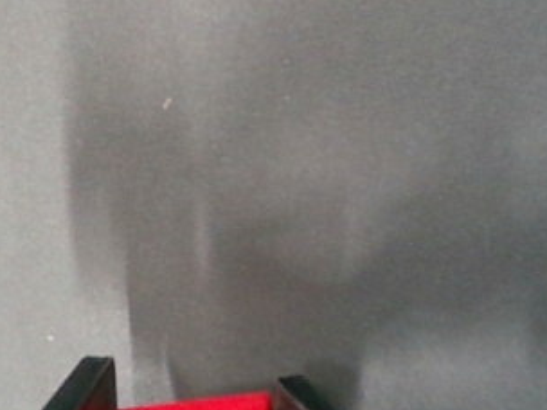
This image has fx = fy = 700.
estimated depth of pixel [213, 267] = 0.166 m.
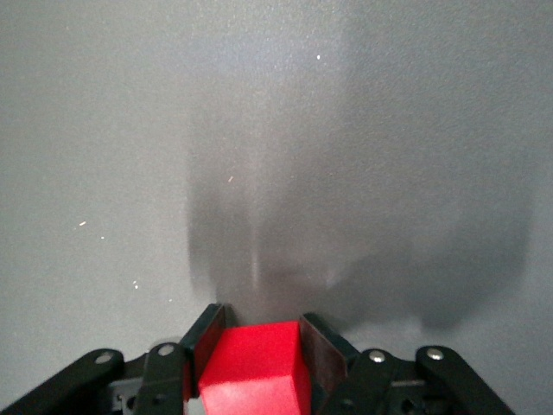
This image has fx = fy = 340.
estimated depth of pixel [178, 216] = 0.155 m.
